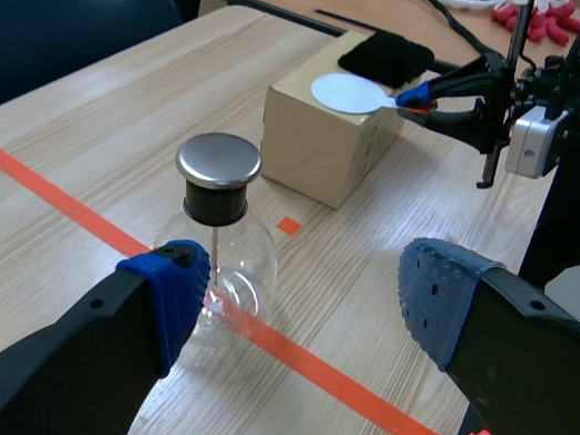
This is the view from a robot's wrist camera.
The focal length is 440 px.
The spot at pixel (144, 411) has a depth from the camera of 292 mm.
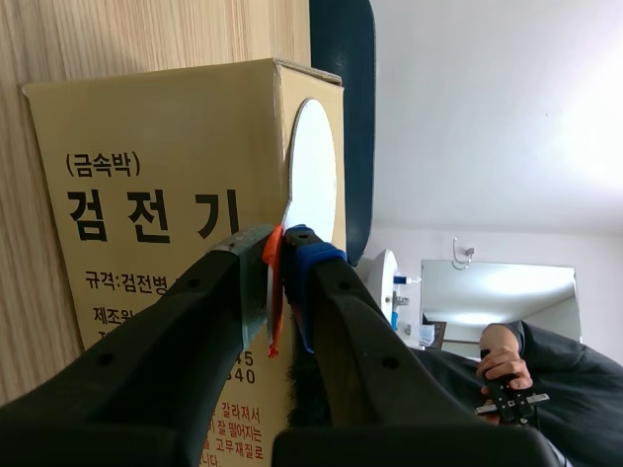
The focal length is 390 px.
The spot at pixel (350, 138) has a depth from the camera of 586 mm.
